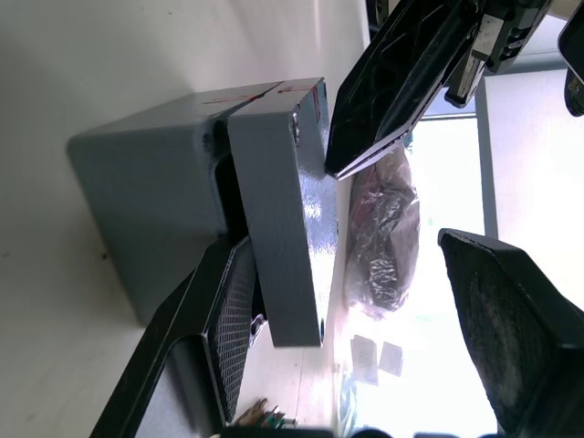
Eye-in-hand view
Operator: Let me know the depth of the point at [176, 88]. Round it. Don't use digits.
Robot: Fourteen centimetres
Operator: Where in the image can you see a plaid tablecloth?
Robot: Plaid tablecloth not visible
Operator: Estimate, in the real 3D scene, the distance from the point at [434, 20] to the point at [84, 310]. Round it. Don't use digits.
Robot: Thirteen centimetres
